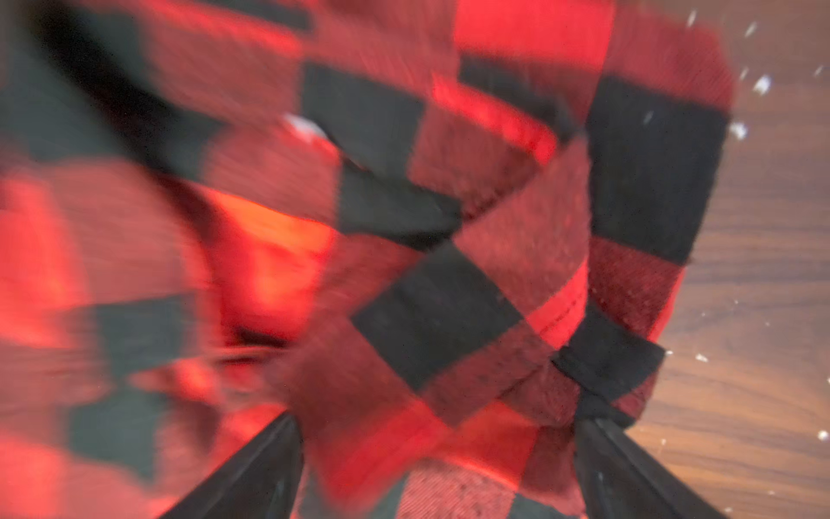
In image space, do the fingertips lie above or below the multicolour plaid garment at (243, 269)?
Below

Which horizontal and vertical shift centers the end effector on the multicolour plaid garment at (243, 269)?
Left 6.0 cm; up 4.0 cm

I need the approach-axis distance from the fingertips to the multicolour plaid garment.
2.4 cm

